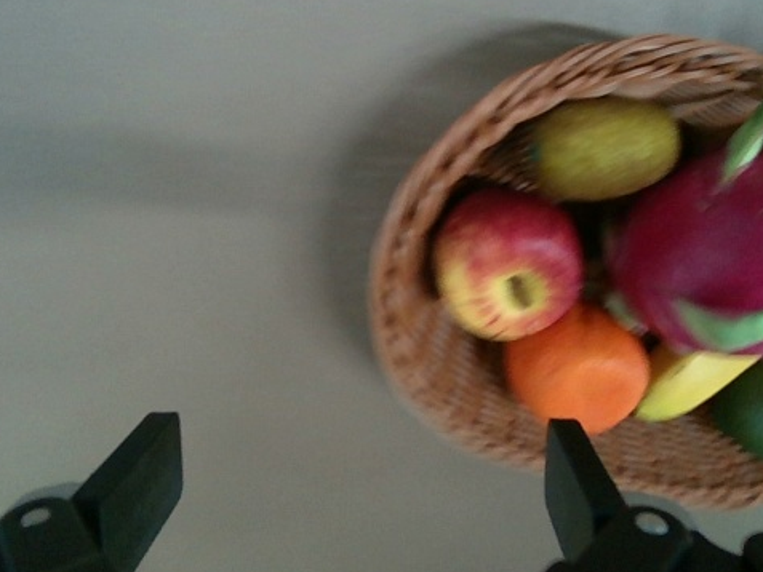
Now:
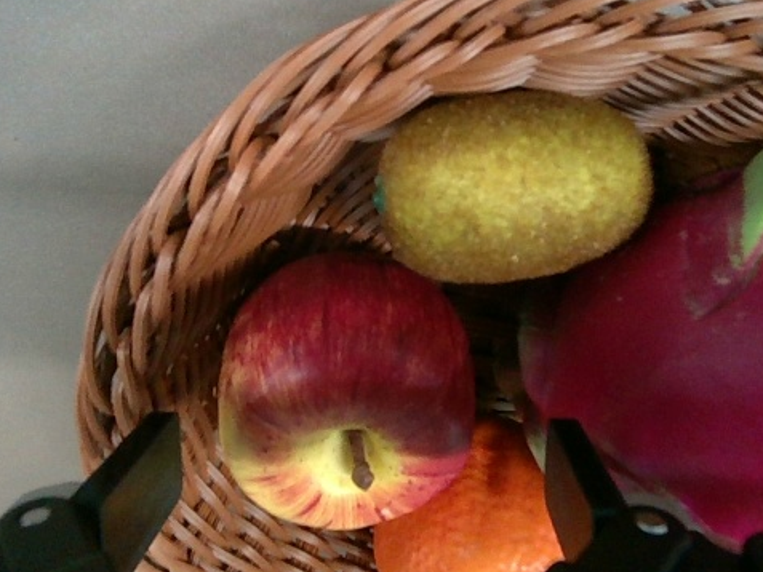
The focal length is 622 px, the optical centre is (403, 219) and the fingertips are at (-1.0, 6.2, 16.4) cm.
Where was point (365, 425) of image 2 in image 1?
[528, 272]
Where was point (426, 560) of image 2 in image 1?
[549, 359]
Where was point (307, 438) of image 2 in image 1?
[497, 280]
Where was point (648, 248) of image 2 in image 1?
[678, 179]
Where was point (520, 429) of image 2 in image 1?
[598, 296]
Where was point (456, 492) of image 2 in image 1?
[565, 325]
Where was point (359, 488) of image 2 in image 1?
[520, 310]
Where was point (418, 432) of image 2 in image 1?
[554, 277]
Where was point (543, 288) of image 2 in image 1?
[620, 204]
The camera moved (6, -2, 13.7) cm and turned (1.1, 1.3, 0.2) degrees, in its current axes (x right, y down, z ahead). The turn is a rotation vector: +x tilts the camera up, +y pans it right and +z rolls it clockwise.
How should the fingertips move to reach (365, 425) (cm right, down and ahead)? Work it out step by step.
Match in image 1: (528, 272)
Lens distortion: small
Without the rotation = (528, 272) rotated by (-1.1, -1.3, -0.2) degrees = (514, 283)
Shift in x = 514 - 365 = 149 px
Pixels from centre = 514 - 403 = 111 px
Depth = (focal length * move right - pixels from centre * move ahead) / shift = (622 * 6 - 111 * 13.7) / 149 = (3732 - 1520.7) / 149 = 2211.3 / 149 = 14.8 cm
Right of the camera = (x - centre x) * depth / focal length = (365 - 403) * 14.8 / 622 = -0.9 cm
Down from the camera = (y - centre y) * depth / focal length = (425 - 219) * 14.8 / 622 = 4.9 cm
Offset = (right, down, depth) - fingertips = (-0.9, 4.9, 14.8) - (-1.0, 6.2, 16.4) = (0.1, -1.3, -1.6) cm
Between the fingers? maybe
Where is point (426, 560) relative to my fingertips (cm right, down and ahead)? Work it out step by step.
Match in image 1: (549, 359)
Lens distortion: small
Without the rotation = (549, 359) rotated by (-1.1, -1.3, -0.2) degrees = (535, 370)
Shift in y = 370 - 560 = -190 px
Pixels from centre = 370 - 219 = 151 px
Depth = (focal length * move down - pixels from centre * move ahead) / shift = (622 * (-2) - 151 * 13.7) / (-190) = (-1244 - 2068.7) / (-190) = -3312.7 / (-190) = 17.4 cm
Right of the camera = (x - centre x) * depth / focal length = (426 - 403) * 17.4 / 622 = 0.6 cm
Down from the camera = (y - centre y) * depth / focal length = (560 - 219) * 17.4 / 622 = 9.5 cm
Offset = (right, down, depth) - fingertips = (0.6, 9.5, 17.4) - (-1.0, 6.2, 16.4) = (1.6, 3.3, 1.0) cm
Between the fingers? no
